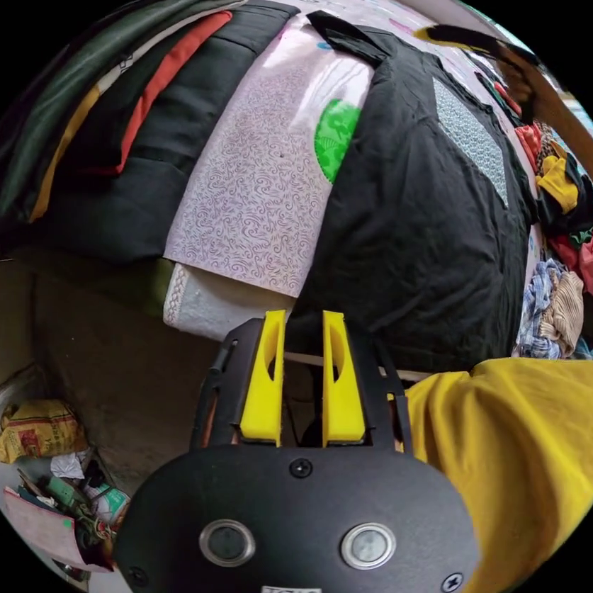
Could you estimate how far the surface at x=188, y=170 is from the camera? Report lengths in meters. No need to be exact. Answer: 0.18 meters
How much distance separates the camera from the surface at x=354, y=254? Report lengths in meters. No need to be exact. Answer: 0.22 meters
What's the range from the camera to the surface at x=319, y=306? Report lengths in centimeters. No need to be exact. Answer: 22 centimeters
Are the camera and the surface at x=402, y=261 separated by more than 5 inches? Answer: Yes
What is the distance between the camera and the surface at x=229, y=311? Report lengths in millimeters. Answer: 208 millimeters
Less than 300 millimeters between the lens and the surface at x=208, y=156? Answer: Yes
